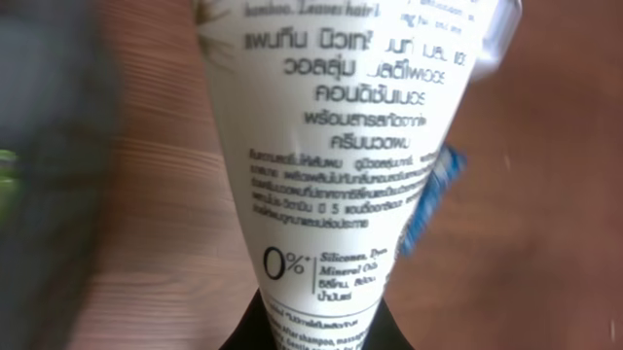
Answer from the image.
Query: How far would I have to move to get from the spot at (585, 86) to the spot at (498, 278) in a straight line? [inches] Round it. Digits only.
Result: 18
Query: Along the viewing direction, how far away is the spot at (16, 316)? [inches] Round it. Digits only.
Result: 13
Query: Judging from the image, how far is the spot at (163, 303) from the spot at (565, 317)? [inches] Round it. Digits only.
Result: 30
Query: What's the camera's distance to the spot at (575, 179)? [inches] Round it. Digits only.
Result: 26
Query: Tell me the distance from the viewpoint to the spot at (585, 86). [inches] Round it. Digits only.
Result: 26
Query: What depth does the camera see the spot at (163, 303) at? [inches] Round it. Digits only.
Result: 16
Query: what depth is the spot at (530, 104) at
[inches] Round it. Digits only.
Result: 24
